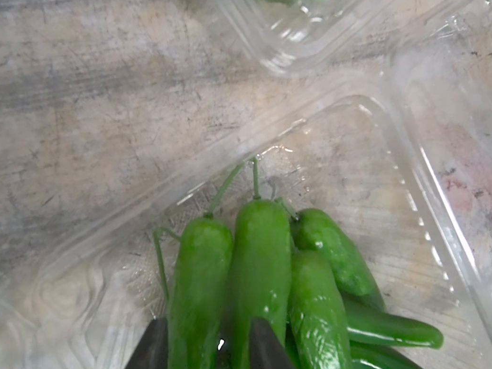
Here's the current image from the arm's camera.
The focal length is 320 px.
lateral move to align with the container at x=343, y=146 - Right 0.069 metres
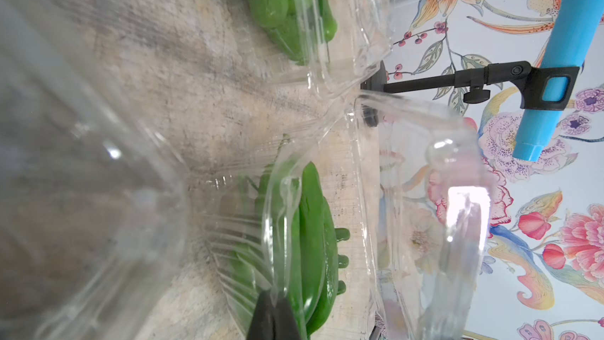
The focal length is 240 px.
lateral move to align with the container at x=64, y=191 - Left 0.073 metres
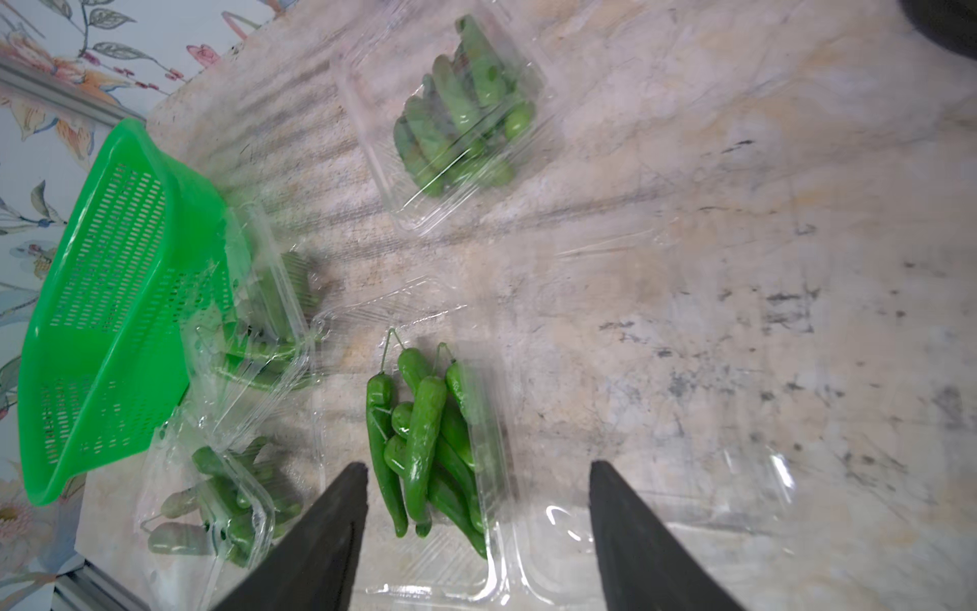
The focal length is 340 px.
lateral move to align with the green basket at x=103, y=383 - Left 0.361 metres
